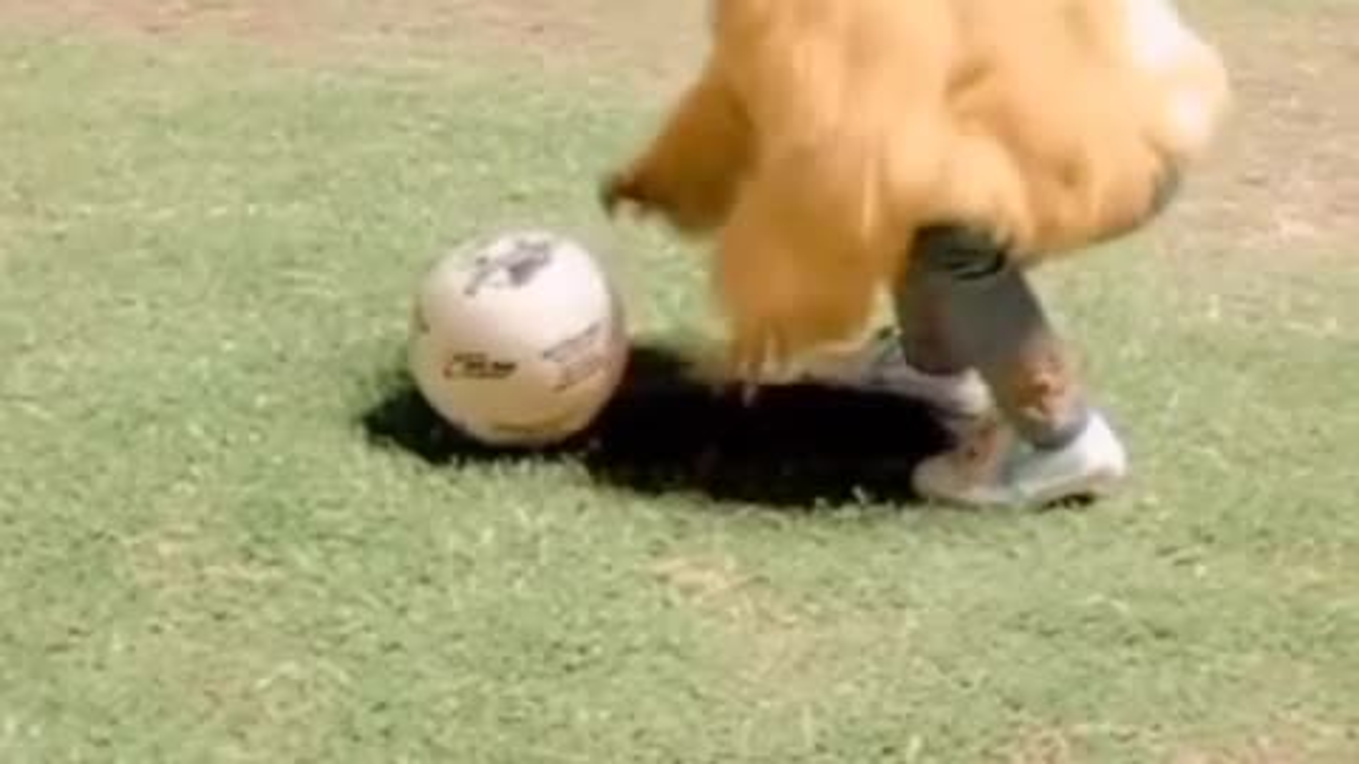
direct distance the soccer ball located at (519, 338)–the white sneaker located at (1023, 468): 0.5 metres.
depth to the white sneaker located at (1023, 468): 4.9 metres.
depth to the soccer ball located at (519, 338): 4.8 metres.
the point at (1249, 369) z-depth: 5.4 metres.
